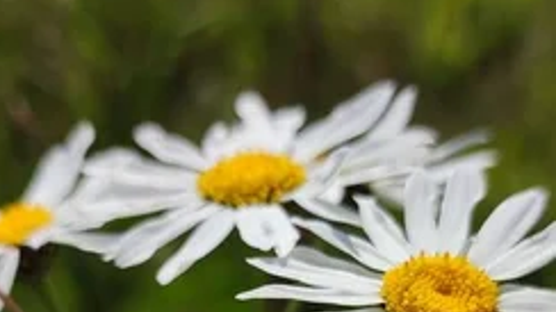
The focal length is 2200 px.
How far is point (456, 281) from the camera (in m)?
0.209
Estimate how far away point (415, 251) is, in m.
0.216
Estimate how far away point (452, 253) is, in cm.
21.6
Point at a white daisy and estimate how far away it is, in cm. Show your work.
Position in the image: (249, 178)
Edge pixels: (94, 219), (422, 133)
Size in pixels = √((422 - 94)² + (219 - 133)²) = 339 px
Real size ≈ 3.8 cm
Depth = focal length · real size / size in pixels = 2200 · 3.8 / 339 = 24.7 cm
